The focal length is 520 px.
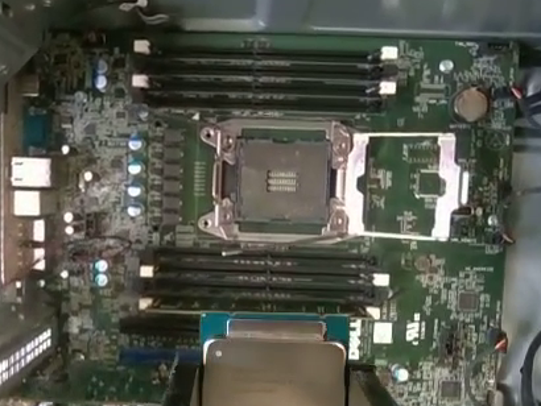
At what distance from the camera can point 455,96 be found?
0.331 metres

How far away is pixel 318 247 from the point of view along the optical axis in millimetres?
333

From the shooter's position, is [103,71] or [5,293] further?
[103,71]

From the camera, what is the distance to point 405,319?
0.339m

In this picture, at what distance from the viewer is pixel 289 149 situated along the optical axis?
328 mm

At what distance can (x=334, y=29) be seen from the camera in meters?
0.323

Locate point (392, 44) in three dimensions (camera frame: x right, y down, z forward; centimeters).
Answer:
(7.5, -9.7, 33.0)

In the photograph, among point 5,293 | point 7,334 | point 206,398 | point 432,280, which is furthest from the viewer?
point 432,280

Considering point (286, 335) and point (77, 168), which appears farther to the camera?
point (77, 168)

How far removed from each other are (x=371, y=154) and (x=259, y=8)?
0.368 feet

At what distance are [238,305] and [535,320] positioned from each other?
20.0 cm

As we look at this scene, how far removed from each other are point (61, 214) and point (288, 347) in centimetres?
22.0

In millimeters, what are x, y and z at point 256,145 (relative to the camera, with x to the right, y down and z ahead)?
(-9, -36, 327)

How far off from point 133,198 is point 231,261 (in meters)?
0.074

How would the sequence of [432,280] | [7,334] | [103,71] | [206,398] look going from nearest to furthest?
[206,398]
[7,334]
[103,71]
[432,280]

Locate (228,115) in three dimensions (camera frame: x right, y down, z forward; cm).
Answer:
(-2.6, -5.5, 32.8)

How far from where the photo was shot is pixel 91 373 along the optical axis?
296 mm

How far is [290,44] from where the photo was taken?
32.9 centimetres

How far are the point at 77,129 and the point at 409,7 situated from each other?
0.208 m

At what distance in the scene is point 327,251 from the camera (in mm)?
333

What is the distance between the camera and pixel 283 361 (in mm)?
156

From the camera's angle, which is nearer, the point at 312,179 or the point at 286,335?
the point at 286,335

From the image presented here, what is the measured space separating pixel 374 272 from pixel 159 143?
15.6cm
